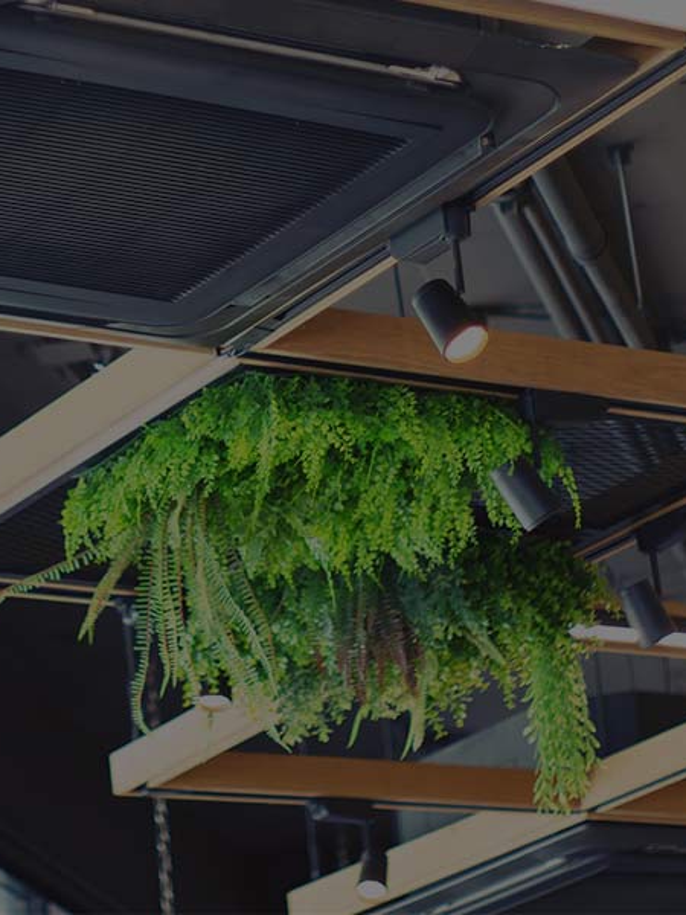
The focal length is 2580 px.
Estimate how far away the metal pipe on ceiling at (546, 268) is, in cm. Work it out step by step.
Edges: (503, 198), (577, 340)
Actual size ~ 38.3 cm
Size in pixels = sqrt((577 - 503)**2 + (340 - 198)**2) = 160 px
Depth = focal length * actual size / size in pixels = 2580 * 38.3 / 160 = 617.6 cm
